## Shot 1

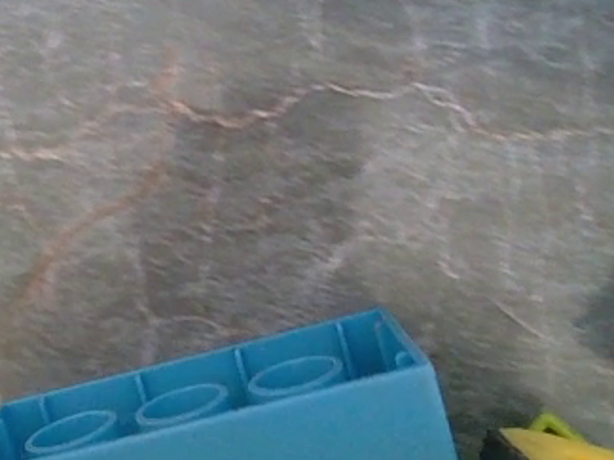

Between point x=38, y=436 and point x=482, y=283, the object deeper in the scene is point x=482, y=283.
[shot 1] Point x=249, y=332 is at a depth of 11.8 centimetres.
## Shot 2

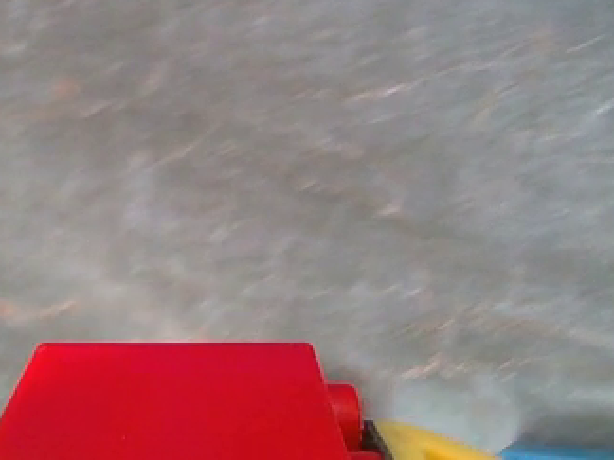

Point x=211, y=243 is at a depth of 38.1 centimetres.
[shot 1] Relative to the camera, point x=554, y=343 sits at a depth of 12.1 centimetres.
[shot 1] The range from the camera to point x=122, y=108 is 11.3 centimetres.
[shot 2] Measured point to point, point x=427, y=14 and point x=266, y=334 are 16.5 centimetres apart.
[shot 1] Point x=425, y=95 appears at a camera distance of 11.5 centimetres.
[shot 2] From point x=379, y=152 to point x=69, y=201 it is 20.2 centimetres.
